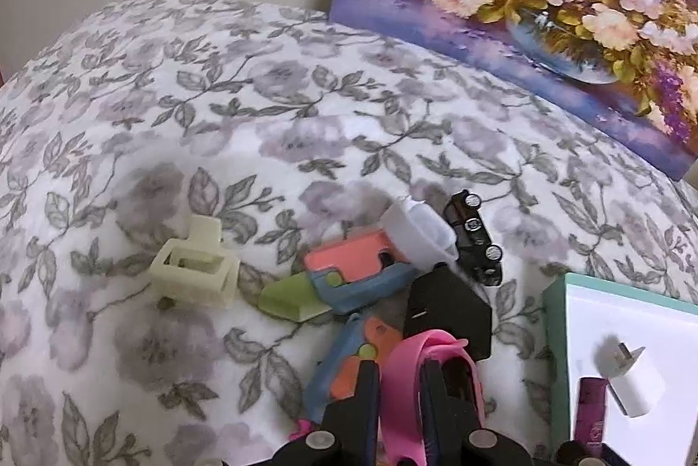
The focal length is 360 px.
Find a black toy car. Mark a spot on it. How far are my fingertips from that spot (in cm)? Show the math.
Where the fingertips would meet: pixel (394, 373), depth ≈ 13.1 cm
Black toy car: pixel (479, 255), depth ≈ 24.0 cm
Ahead = object depth - fingertip depth = 24.0 - 13.1 = 10.9 cm
Right of the fingertips ≈ 5.8 cm
Down from the fingertips ≈ -5.1 cm
Straight-line distance = √(ahead² + right² + down²) = √(10.9² + 5.8² + (-5.1)²) = 13.4 cm
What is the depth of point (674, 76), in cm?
32.5
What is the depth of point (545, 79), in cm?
40.2
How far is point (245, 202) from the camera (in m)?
0.25
